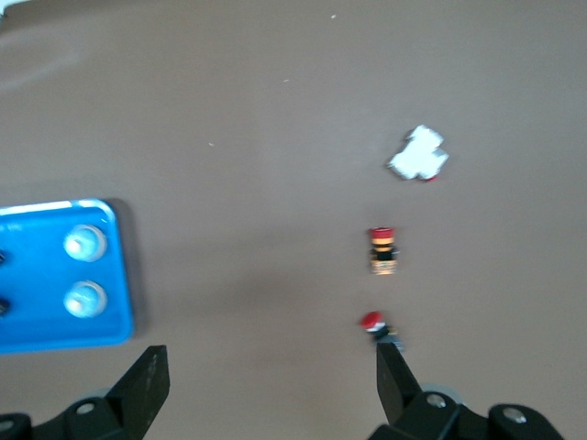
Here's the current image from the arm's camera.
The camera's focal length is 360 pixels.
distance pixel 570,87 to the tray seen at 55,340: 990mm
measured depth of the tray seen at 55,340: 652mm
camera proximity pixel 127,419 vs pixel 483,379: pixel 127,419
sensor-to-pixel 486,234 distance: 597mm
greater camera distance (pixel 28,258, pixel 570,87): pixel 28,258
